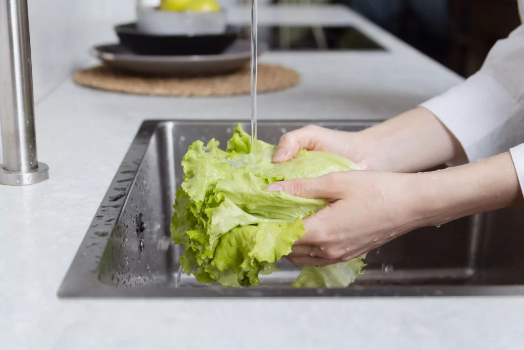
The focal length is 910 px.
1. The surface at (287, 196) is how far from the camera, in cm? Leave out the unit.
98
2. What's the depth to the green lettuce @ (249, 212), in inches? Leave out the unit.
40
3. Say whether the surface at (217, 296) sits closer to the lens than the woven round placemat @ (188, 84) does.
Yes.
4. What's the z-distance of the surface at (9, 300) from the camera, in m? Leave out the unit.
0.88
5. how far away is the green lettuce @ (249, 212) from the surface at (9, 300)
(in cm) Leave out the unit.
27
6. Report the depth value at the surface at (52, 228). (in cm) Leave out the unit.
99
